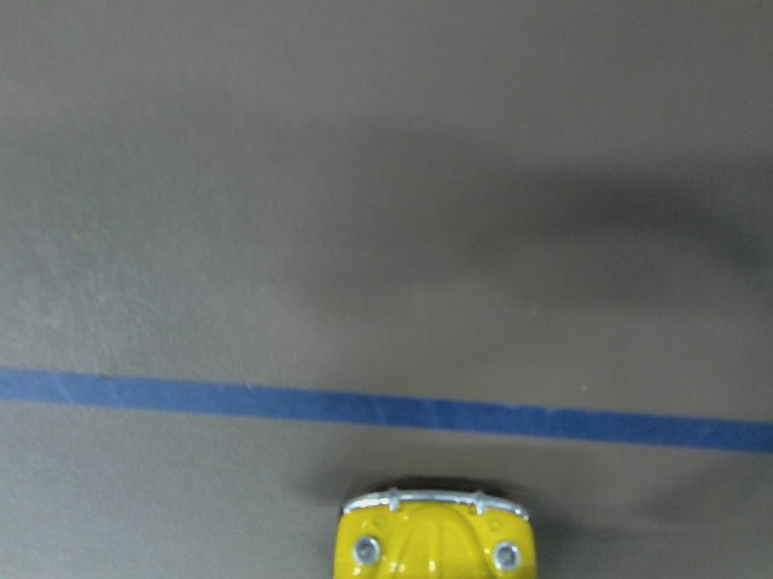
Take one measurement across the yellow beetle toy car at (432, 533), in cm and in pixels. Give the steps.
Physical size ≈ 4.6 cm
Endpoints: (336, 533), (533, 533)
Size in the image = 533 − 336 = 197 px
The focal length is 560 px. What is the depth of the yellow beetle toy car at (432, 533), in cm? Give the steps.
Depth = focal length × physical size ÷ size in the image = 560 × 4.6 ÷ 197 = 13.1 cm
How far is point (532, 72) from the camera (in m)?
0.082
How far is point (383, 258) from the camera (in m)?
0.101
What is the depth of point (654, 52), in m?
0.080
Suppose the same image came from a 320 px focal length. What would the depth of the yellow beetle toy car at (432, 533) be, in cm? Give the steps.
Depth = focal length × physical size ÷ size in the image = 320 × 4.6 ÷ 197 = 7.5 cm
